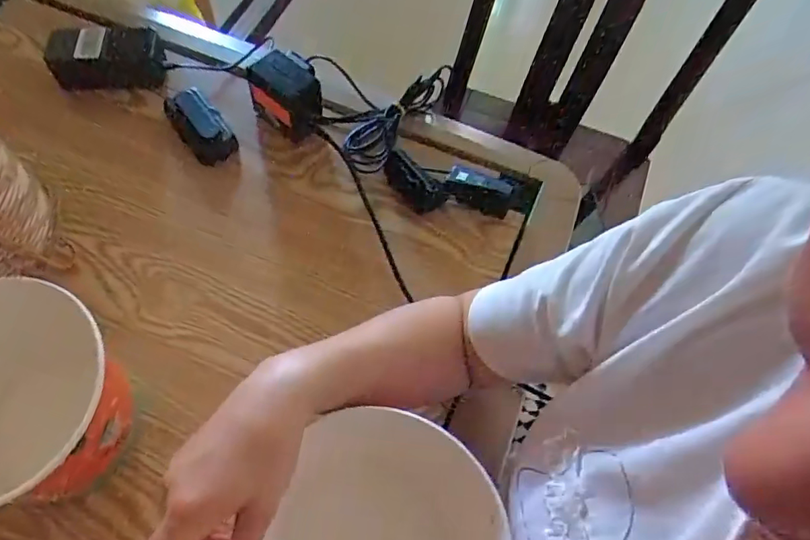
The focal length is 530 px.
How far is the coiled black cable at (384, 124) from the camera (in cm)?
64.6
